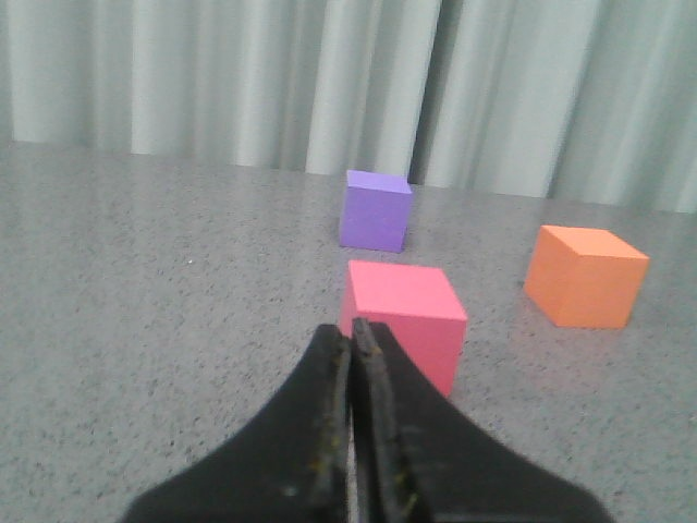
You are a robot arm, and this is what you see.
Given the surface at (379, 369) and the surface at (526, 256), return the one farther from the camera.
The surface at (526, 256).
Roughly how far is the surface at (526, 256) from the surface at (554, 162) in the actual scene? Roughly is fine.
280 mm.
Which of the surface at (432, 121) or the surface at (514, 361) is the shorter distance from the camera?
The surface at (514, 361).
Which one is farther, camera-wise: the surface at (193, 34) or the surface at (367, 259)?
The surface at (193, 34).
How far back from the lens is the surface at (554, 162)? Roughly is fine.
770 mm.
distance from the surface at (367, 259) to the surface at (514, 361)? Roughly is fine.
168 mm.
